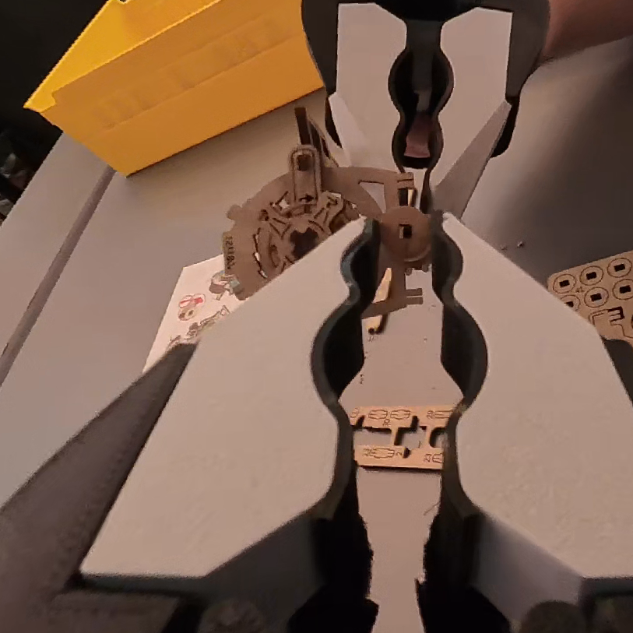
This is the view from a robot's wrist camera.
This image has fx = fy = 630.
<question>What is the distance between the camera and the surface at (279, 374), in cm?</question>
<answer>9.2cm</answer>
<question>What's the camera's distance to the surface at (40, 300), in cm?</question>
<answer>57.7cm</answer>
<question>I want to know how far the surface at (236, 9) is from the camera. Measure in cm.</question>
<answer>47.4cm</answer>
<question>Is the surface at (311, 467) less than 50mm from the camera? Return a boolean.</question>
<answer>False</answer>
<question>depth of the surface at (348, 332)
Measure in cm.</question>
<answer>10.5cm</answer>
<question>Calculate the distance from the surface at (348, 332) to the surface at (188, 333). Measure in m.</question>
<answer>0.320m</answer>
